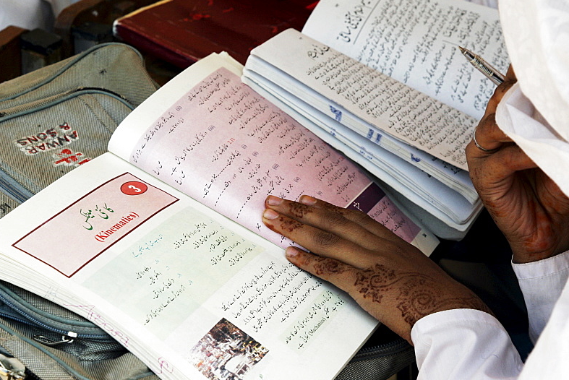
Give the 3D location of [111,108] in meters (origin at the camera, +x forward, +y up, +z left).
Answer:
(0.85, 0.11, 0.24)

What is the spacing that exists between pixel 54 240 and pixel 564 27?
0.51m

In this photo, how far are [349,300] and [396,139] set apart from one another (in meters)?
0.22

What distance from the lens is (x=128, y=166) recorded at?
759 mm

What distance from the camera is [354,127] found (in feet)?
2.59

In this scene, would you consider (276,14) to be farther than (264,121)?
Yes

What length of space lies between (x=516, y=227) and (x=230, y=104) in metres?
0.40

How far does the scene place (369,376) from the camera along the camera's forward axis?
0.64 m

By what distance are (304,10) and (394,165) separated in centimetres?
60

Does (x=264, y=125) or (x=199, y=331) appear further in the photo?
(x=264, y=125)

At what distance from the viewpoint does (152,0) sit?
1242 millimetres

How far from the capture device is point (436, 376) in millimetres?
598

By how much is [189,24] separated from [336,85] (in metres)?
0.42

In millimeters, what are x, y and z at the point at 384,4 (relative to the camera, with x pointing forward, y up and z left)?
(1032, 314, -169)

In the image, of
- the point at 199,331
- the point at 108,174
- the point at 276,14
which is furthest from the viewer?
the point at 276,14

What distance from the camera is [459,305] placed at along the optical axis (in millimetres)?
644

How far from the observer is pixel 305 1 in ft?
4.25

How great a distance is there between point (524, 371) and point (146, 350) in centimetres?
34

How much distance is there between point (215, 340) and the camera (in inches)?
22.8

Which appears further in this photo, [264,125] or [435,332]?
[264,125]

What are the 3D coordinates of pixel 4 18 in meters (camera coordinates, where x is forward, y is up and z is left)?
(1.21, 0.33, 0.54)

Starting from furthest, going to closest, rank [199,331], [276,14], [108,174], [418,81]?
[276,14] > [418,81] > [108,174] > [199,331]

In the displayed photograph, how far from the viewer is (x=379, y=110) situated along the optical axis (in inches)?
32.3
